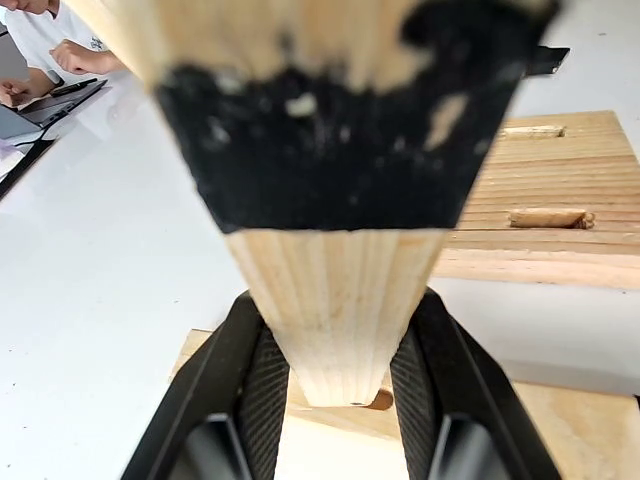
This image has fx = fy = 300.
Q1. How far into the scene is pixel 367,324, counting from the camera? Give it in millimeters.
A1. 61mm

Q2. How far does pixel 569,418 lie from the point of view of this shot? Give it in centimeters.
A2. 11.9cm

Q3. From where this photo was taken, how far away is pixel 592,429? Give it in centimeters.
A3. 11.5cm

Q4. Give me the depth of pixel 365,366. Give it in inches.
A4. 3.1in

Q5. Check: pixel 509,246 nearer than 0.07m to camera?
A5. no

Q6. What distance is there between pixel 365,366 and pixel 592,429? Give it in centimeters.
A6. 10.6cm

